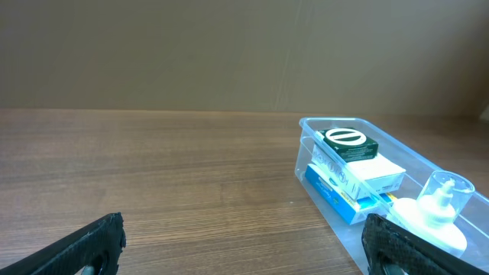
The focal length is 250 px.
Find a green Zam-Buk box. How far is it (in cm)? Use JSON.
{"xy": [355, 147], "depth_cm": 34.0}
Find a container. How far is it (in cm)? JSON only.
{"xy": [471, 221], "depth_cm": 27.1}
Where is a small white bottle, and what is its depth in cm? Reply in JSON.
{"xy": [426, 215], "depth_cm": 21.7}
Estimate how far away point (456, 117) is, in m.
0.821
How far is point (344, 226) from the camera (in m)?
0.336
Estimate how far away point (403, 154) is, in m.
0.354
